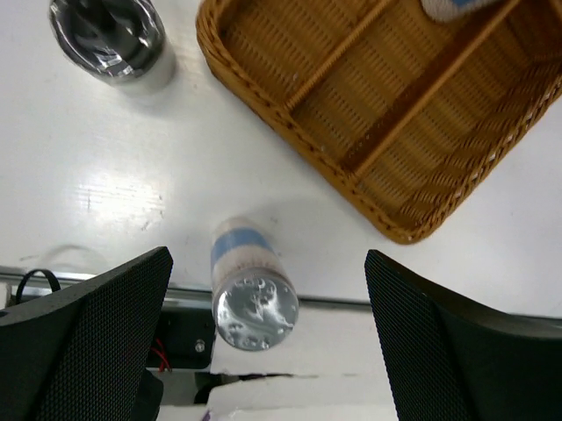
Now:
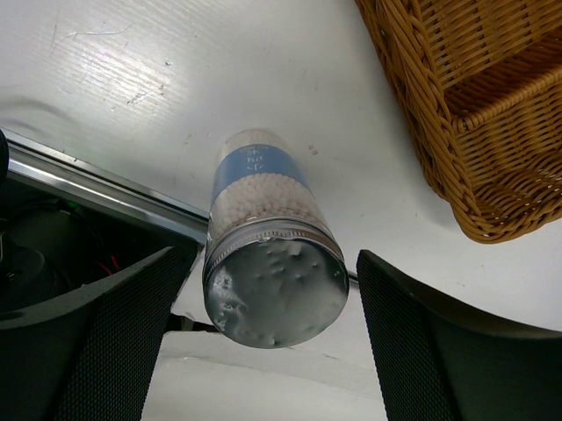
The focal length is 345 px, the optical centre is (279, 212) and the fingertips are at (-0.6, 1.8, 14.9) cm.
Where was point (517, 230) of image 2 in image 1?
[429, 228]
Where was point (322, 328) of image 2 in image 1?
[291, 328]
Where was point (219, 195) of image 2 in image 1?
[213, 268]
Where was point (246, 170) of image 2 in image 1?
[226, 248]
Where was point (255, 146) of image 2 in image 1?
[230, 230]
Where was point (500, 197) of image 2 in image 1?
[414, 209]
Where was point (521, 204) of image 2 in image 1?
[429, 209]
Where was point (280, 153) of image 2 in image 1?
[248, 231]
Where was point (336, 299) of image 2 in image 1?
[293, 308]
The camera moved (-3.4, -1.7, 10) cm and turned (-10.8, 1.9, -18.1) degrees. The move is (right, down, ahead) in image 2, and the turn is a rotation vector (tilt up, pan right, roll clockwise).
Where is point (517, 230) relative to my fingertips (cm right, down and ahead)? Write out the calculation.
Same point in image 1: (429, 228)
Lens distortion: small
Without the rotation = (429, 228) rotated by (10.8, -1.9, 18.1) degrees = (413, 208)
Shift in x = 413 − 517 = -104 px
Pixels from centre = 413 − 279 = 134 px
Depth = (focal length × move right − pixels from centre × move ahead) ÷ shift = (345 × (-3.4) − 134 × 10) ÷ (-104) = (-1173 − 1340) ÷ (-104) = -2513 ÷ (-104) = 24.2 cm
Right of the camera ≈ 17.0 cm
Down from the camera ≈ 1.2 cm
From the fingertips = (right, down, depth) − fingertips = (17.0, 1.2, 24.2) − (-0.6, 1.8, 14.9) = (17.6, -0.6, 9.3) cm
Is that point where the fingertips would close? no
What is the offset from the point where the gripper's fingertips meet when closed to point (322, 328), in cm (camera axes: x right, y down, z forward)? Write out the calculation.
Same point in image 1: (291, 328)
Lens distortion: small
Without the rotation = (291, 328) rotated by (10.8, -1.9, 18.1) degrees = (254, 257)
Shift in y = 257 − 328 = -71 px
Pixels from centre = 257 − 212 = 45 px
Depth = (focal length × move down − pixels from centre × move ahead) ÷ shift = (345 × (-1.7) − 45 × 10) ÷ (-71) = (-586.5 − 450) ÷ (-71) = -1036.5 ÷ (-71) = 14.6 cm
Right of the camera = (x − centre x) × depth ÷ focal length = (322 − 279) × 14.6 ÷ 345 = 1.8 cm
Down from the camera = (y − centre y) × depth ÷ focal length = (328 − 212) × 14.6 ÷ 345 = 4.9 cm
From the fingertips = (right, down, depth) − fingertips = (1.8, 4.9, 14.6) − (-0.6, 1.8, 14.9) = (2.4, 3.1, -0.3) cm
Is that point where the fingertips would close? maybe
